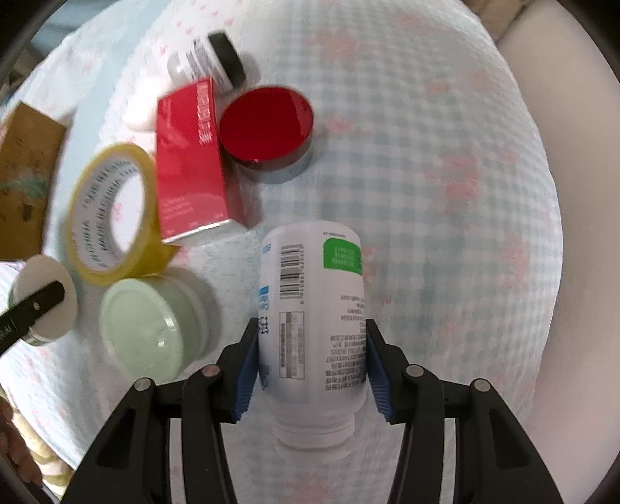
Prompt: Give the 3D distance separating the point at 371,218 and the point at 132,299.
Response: 16 cm

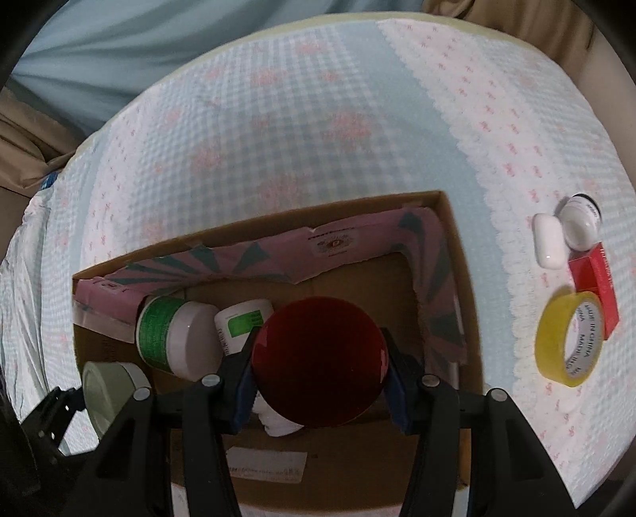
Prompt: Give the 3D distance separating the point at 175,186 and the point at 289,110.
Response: 17 cm

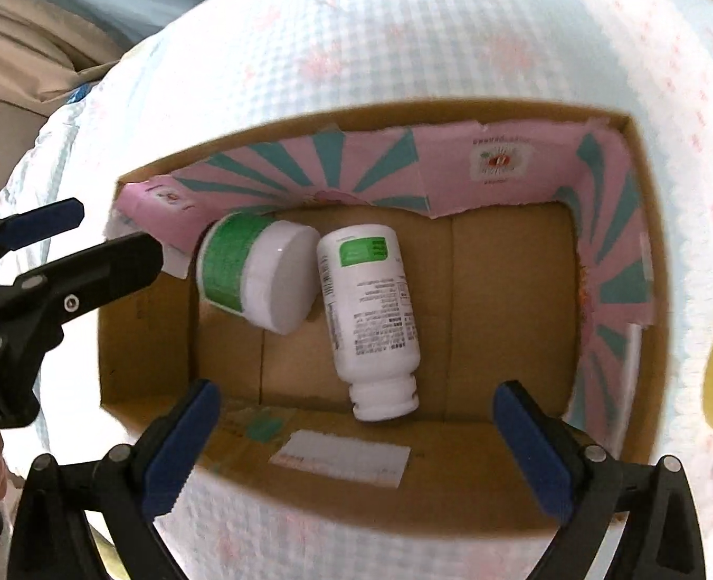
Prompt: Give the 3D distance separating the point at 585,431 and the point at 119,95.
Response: 77 cm

